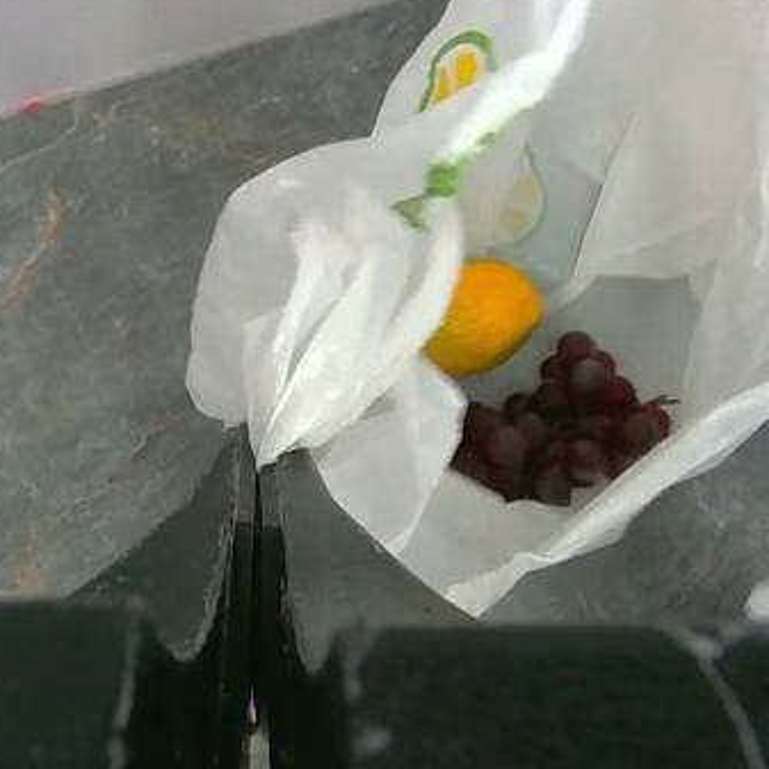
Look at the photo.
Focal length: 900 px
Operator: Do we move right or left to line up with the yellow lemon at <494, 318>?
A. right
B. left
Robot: A
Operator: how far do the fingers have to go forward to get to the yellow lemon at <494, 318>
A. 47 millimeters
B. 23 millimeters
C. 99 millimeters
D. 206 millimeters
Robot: D
